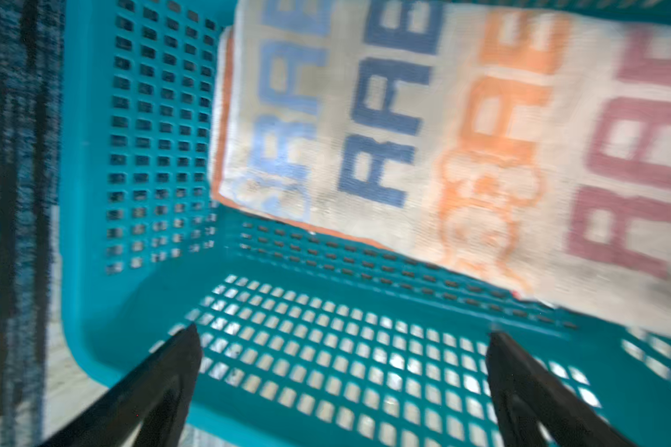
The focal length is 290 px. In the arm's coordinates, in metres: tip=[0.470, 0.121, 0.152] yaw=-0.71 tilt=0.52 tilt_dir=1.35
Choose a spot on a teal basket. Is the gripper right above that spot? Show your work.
Teal basket: at (89, 154)
Where the gripper would land: (388, 251)
Offset right in the image ≈ -0.153 m
Offset up in the image ≈ 0.065 m
Image right, in the arm's axes = (cos(yaw), sin(yaw)) = (cos(-0.71), sin(-0.71)) = (0.758, -0.652)
Image up, in the arm's axes = (-sin(yaw), cos(yaw)) = (0.652, 0.758)
Move = offset right × image right + offset up × image up = -0.153 × (0.758, -0.652) + 0.065 × (0.652, 0.758) = (-0.074, 0.149) m
Goal = tip + move = (0.470, 0.121) + (-0.074, 0.149) = (0.396, 0.270) m
Length of the move = √((-0.074)² + 0.149²) = 0.166 m
Lined up (within 0.02 m)? 0.166 ≥ 0.02, so no
